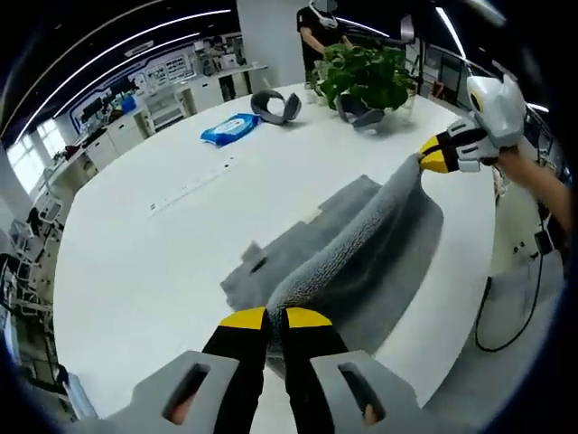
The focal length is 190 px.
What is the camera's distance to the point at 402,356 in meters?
0.159

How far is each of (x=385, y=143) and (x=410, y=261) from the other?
1.233 feet

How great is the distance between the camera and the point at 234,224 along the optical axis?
0.315m

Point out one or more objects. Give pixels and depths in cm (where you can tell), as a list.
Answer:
- white table (163, 262): 27.5 cm
- grey towel (361, 244)

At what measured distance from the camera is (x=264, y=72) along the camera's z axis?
247.4cm

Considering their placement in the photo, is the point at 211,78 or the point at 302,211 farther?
the point at 211,78

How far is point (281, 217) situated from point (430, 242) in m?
0.265

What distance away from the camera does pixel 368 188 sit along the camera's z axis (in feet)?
1.117

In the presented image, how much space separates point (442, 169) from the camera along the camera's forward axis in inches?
7.13

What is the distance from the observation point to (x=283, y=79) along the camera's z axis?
2.419 m

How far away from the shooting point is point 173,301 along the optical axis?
232mm

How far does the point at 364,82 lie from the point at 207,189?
1.838 feet

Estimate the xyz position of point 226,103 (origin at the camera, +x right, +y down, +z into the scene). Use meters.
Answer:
(-0.289, -0.593, 0.813)

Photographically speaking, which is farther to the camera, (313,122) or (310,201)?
(313,122)

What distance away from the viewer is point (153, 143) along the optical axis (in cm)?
62.2

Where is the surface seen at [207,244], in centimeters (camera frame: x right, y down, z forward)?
(-12.3, 4.0, 29.3)

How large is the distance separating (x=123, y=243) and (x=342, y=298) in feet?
1.419
